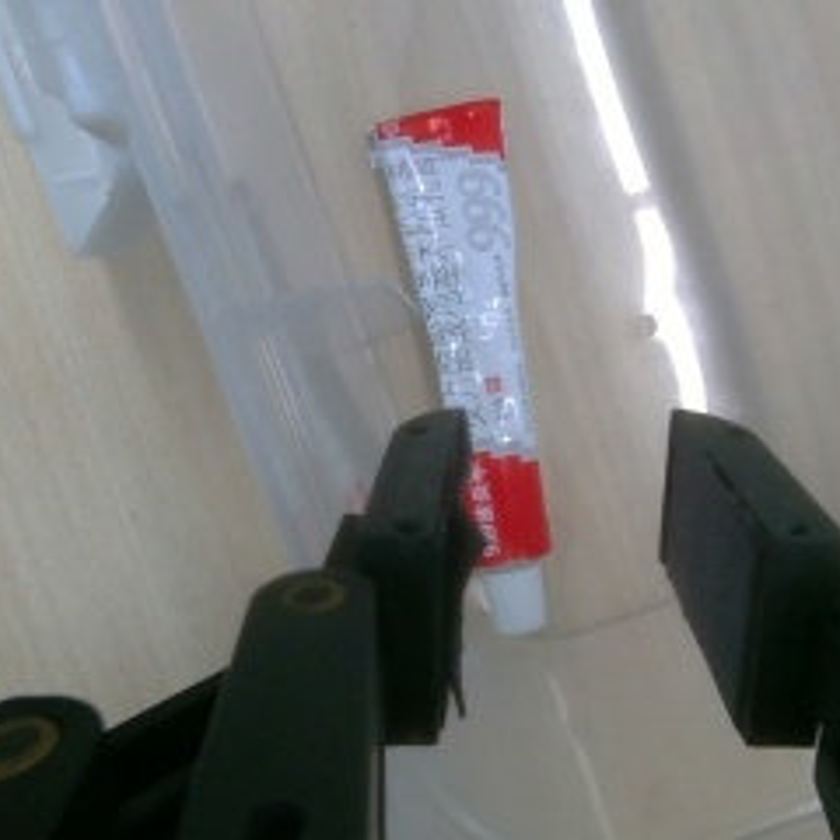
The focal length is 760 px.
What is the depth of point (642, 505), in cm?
20.5
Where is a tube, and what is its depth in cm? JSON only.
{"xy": [439, 148], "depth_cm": 18.2}
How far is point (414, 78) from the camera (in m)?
0.19
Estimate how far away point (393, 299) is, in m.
0.20
